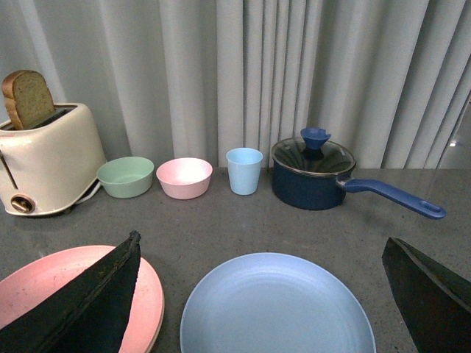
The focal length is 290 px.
What's the hand-relative offset to the light blue plate at pixel (263, 301)? No need to be exact.

3 cm right; 27 cm down; 18 cm forward

